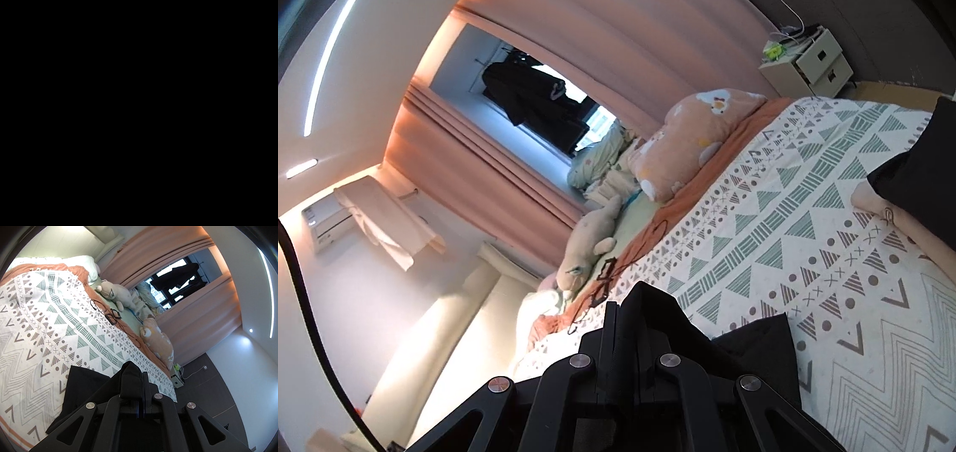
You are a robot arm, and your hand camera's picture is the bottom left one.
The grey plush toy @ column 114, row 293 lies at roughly 1038 millimetres from the camera.
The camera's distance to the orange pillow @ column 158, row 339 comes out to 1274 millimetres.
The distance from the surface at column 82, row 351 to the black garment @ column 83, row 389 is 193 millimetres.
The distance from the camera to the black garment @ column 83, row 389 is 326 millimetres.
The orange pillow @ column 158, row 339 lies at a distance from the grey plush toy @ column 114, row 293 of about 729 millimetres.
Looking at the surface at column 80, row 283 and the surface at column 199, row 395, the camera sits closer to the surface at column 80, row 283.
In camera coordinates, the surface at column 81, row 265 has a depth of 691 millimetres.
